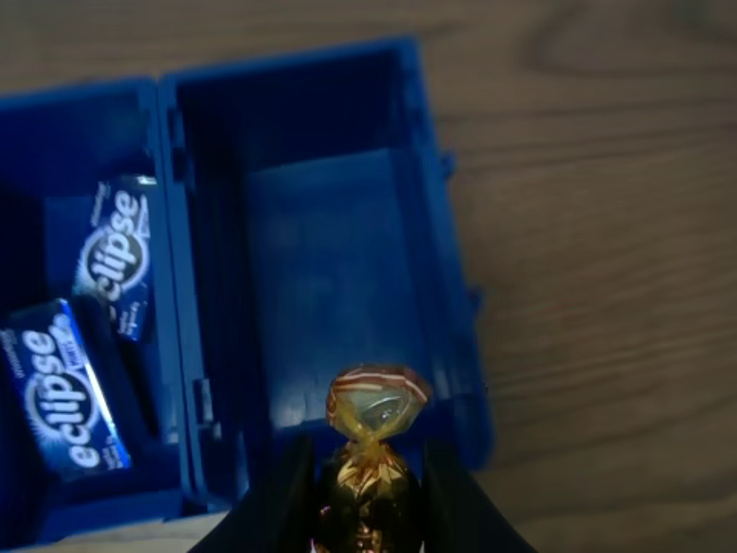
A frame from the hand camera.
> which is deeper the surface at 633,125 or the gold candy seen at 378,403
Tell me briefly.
The farther one is the surface at 633,125.
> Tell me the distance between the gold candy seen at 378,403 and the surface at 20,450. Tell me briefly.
They're about 18.9 cm apart.
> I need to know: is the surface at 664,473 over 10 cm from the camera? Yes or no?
Yes.
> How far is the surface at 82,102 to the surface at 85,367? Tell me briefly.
That's roughly 10.5 cm.
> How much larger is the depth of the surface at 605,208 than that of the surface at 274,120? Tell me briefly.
by 4.2 cm
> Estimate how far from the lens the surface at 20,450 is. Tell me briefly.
Roughly 20.9 cm from the viewpoint.
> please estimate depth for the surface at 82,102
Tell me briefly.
Close to 19.3 cm.
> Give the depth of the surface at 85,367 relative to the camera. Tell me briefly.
That's 20.6 cm.
